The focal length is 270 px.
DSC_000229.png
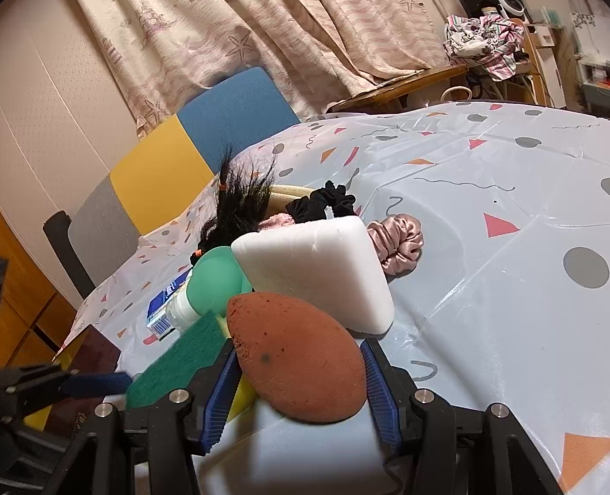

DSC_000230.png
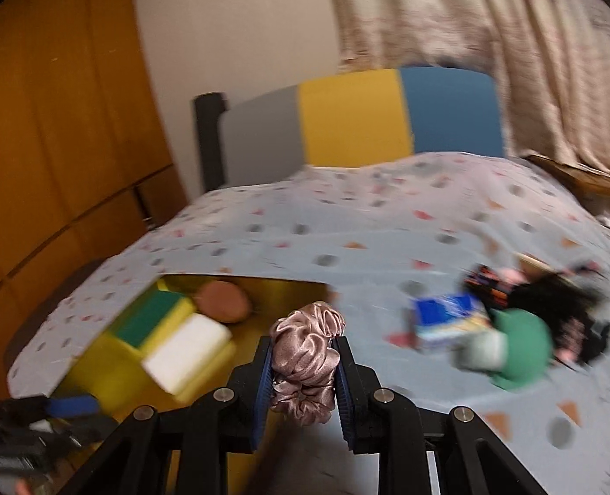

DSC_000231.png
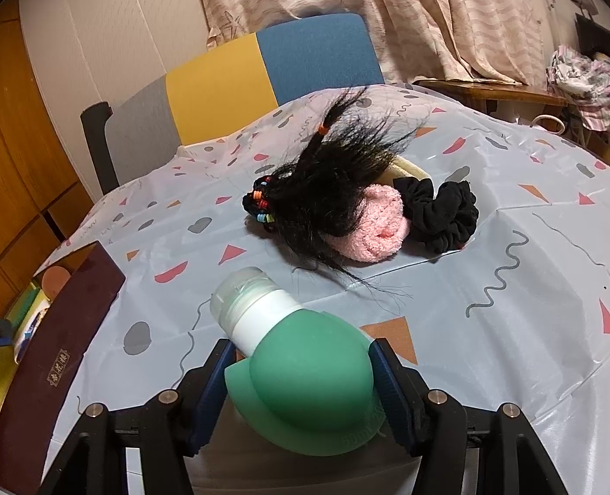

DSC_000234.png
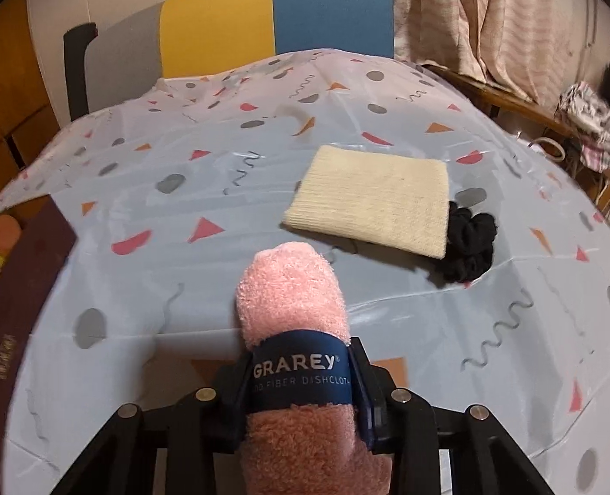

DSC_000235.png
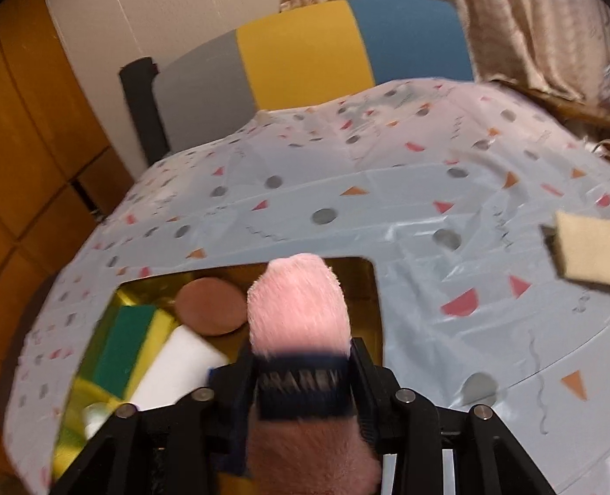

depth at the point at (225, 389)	74 millimeters
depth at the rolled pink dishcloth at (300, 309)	105 millimeters
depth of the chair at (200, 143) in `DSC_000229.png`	890 millimeters
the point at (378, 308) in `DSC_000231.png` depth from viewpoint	144 millimeters
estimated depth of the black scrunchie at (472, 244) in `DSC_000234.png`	126 millimeters
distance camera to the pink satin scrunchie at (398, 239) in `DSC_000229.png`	139 millimeters
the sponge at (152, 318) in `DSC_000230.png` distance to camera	301 millimeters
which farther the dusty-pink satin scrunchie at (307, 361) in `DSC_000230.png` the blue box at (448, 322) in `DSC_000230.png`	the blue box
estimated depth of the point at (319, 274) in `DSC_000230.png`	375 millimeters
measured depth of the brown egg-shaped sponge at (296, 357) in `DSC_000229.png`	93 millimeters
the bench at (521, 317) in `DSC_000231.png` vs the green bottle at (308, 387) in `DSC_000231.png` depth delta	24 millimeters
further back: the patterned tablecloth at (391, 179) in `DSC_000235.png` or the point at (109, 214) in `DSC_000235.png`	the point at (109, 214) in `DSC_000235.png`
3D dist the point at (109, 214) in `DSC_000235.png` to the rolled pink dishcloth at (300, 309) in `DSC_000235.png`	1341 millimeters
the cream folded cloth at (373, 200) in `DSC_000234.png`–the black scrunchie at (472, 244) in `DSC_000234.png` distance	66 millimeters
